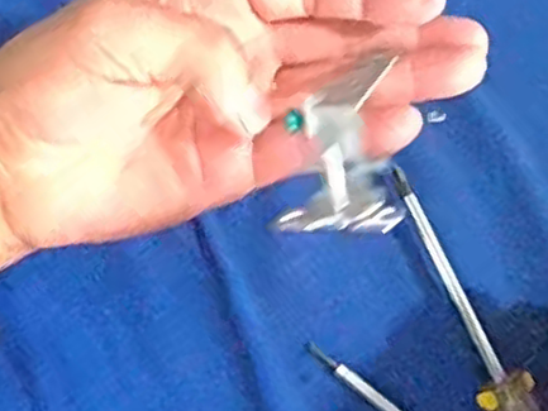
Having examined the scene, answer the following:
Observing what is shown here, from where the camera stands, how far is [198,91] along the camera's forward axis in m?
0.252

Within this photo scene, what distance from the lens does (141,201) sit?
0.927ft

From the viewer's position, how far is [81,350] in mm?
381

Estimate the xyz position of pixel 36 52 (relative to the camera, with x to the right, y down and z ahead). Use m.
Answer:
(-0.072, -0.046, 0.256)

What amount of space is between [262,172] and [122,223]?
5.0 centimetres

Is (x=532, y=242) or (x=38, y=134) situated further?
(x=532, y=242)

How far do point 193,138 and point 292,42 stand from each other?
4.7 centimetres

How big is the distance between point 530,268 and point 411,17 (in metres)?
0.139

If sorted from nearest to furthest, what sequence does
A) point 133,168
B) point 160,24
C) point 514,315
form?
point 160,24 → point 133,168 → point 514,315

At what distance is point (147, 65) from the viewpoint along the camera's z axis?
0.248m

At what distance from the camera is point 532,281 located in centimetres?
35.7

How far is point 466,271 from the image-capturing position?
360 millimetres

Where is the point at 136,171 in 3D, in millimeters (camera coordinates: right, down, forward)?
(-45, -11, 278)

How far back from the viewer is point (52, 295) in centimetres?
37.5

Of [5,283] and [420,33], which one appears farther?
[5,283]

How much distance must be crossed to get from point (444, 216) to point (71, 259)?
16.3 centimetres

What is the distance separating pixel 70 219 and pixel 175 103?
52mm

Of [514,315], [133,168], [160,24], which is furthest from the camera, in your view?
[514,315]

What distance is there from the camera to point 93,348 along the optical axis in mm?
379

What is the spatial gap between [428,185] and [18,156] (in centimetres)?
18.4

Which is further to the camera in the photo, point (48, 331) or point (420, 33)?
point (48, 331)

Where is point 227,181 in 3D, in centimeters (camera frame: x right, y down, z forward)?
(-1.6, -0.8, 28.8)

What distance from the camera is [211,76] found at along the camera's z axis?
0.251 metres
